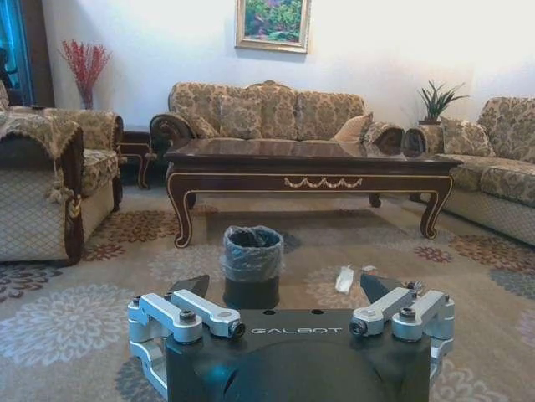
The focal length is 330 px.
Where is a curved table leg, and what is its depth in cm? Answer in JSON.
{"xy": [439, 197], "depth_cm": 202.2}
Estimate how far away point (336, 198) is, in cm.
293.6
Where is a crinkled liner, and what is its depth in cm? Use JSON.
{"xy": [252, 259], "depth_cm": 118.4}
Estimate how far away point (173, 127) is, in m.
2.722
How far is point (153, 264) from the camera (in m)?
1.592
